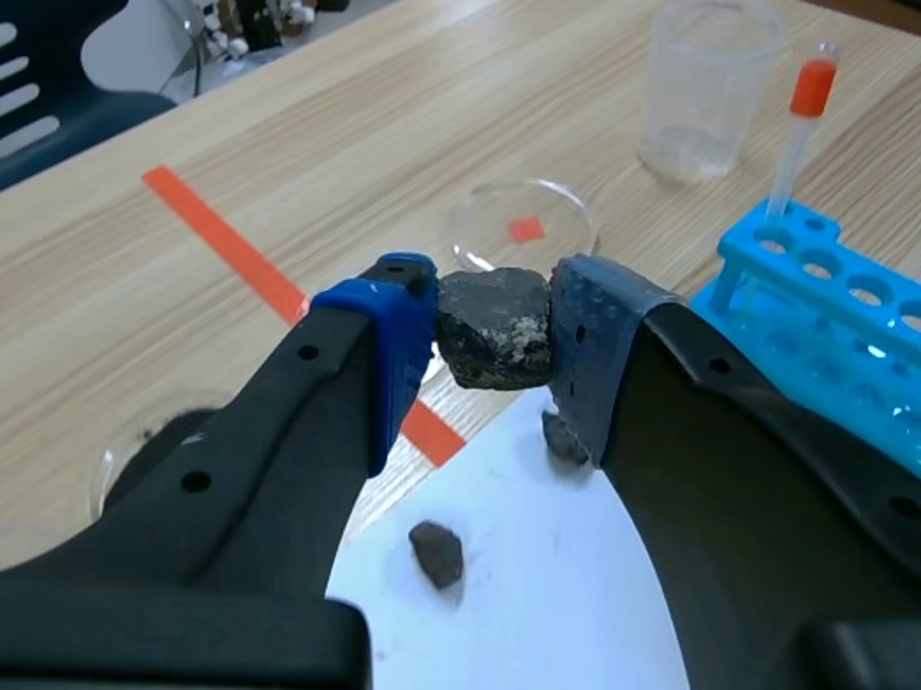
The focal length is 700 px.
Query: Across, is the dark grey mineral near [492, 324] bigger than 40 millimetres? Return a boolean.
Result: False
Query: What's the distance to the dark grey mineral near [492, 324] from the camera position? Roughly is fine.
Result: It's roughly 5 inches from the lens.
